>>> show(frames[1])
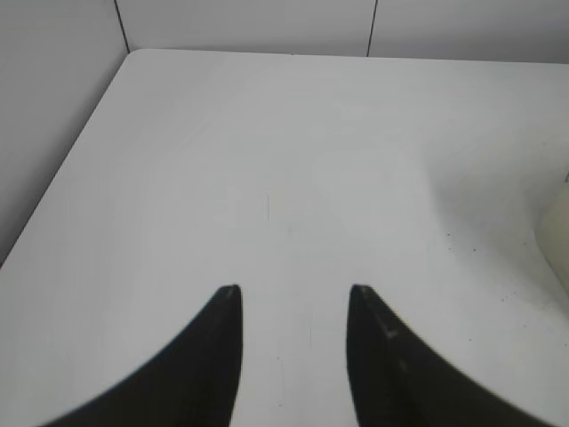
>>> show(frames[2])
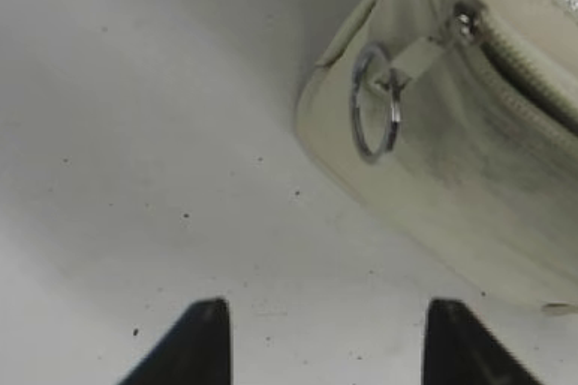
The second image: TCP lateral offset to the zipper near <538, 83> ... right by 0.043 m
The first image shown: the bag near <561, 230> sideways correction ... right by 0.248 m
